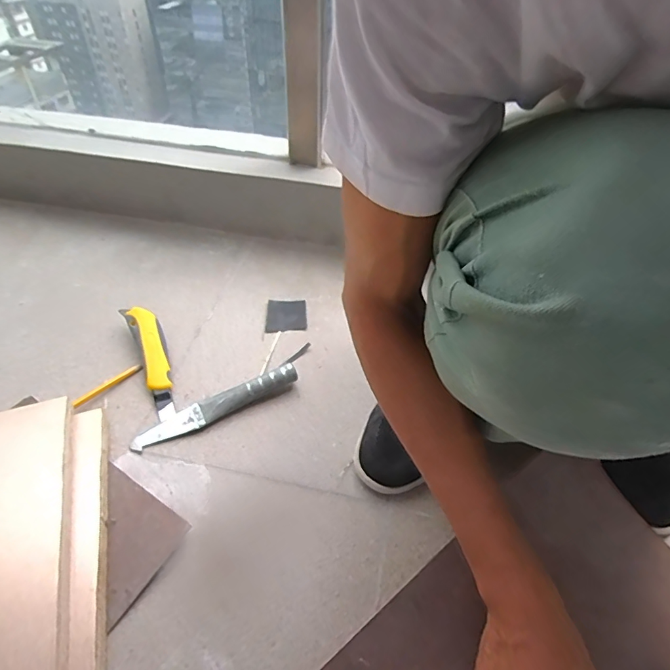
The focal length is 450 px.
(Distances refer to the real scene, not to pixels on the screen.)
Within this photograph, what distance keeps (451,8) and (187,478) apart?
0.472m

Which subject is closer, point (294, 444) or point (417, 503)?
point (417, 503)

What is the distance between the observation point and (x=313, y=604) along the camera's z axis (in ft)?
1.322

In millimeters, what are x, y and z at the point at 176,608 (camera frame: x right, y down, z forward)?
(-142, 245, 399)

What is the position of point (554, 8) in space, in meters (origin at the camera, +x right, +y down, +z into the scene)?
(0.070, -0.104, 0.142)

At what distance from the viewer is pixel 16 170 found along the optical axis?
814 millimetres

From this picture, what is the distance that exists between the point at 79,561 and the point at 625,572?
501 mm

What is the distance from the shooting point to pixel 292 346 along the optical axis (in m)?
0.621

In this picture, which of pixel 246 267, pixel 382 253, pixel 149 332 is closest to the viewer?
pixel 382 253

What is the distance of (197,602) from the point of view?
403 millimetres

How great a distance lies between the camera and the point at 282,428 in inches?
20.95

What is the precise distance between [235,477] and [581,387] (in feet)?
1.379

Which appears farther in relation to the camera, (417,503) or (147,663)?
(417,503)

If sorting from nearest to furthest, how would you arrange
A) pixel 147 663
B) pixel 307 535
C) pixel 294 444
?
pixel 147 663 → pixel 307 535 → pixel 294 444

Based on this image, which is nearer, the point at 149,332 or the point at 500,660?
the point at 500,660

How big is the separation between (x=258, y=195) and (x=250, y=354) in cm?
30.1

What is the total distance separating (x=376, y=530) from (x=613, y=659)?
0.219m

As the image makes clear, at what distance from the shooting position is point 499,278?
14.7 centimetres

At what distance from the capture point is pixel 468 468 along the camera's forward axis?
32.9 cm

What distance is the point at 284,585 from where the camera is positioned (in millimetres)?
415

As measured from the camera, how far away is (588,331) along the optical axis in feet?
0.410

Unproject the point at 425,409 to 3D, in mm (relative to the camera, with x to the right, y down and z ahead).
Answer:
(68, 56, 337)

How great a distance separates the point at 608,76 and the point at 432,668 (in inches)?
15.66
